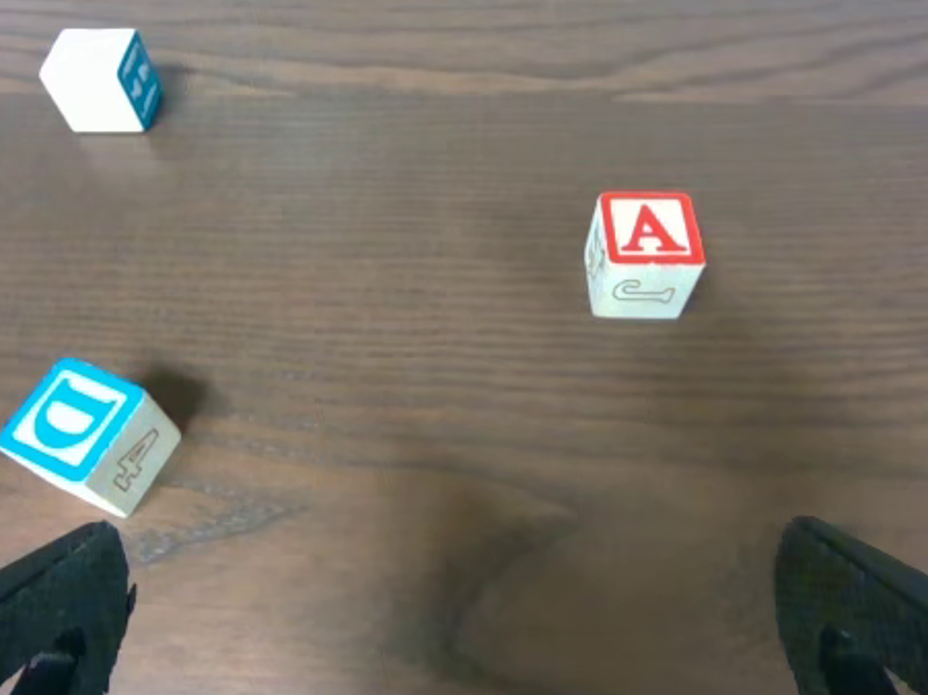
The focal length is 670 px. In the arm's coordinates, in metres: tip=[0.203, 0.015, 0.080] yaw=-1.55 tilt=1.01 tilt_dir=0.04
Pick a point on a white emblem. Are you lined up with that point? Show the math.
White emblem: pixel (77, 434)
Spot straight below the gripper: (449, 662)
Error right in the picture ≈ -0.096 m
Error up in the picture ≈ 0.049 m
Picture right, in the arm's axes = (cos(yaw), sin(yaw)) = (cos(-1.55), sin(-1.55)) = (0.021, -1.000)
Picture up, in the arm's axes = (-sin(yaw), cos(yaw)) = (1.000, 0.021)
Move = error right · picture right + error up · picture up = -0.096 · (0.021, -1.000) + 0.049 · (1.000, 0.021) = (0.047, 0.097) m
Goal = tip + move = (0.203, 0.015) + (0.047, 0.097) = (0.250, 0.112) m
Distance to move = √(0.047² + 0.097²) = 0.108 m
Lined up (within 0.02 m)? 0.108 ≥ 0.02, so no
